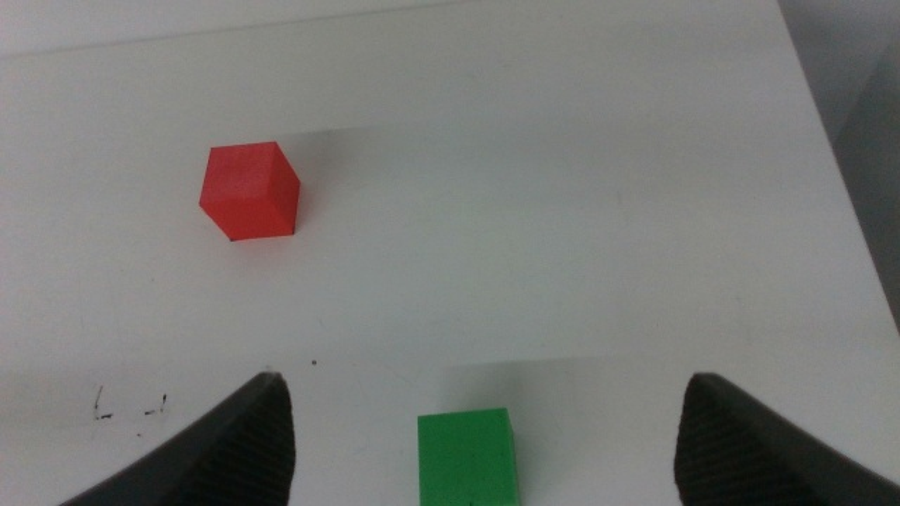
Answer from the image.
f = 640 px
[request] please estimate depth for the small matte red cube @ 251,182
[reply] That's 450 millimeters.
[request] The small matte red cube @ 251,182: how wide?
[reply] That'd be about 72 millimeters.
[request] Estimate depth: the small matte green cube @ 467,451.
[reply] The camera is 342 millimeters from the small matte green cube @ 467,451.
